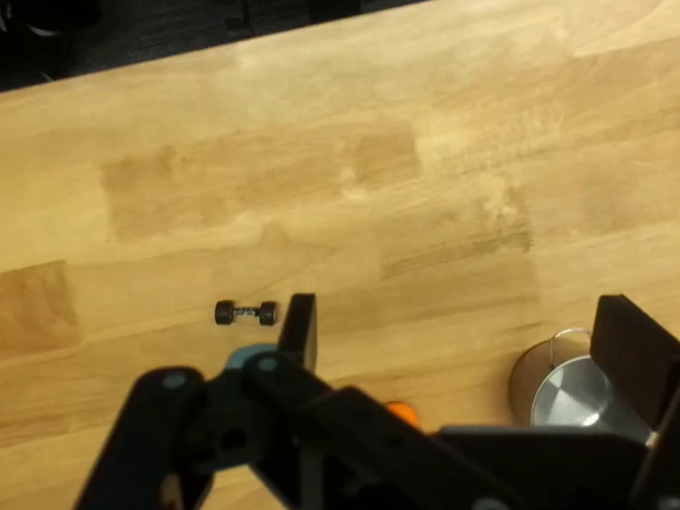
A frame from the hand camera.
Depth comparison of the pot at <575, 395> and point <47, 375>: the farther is point <47, 375>.
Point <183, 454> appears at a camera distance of 9.5 centimeters.
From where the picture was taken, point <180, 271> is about 45.5 centimeters away.
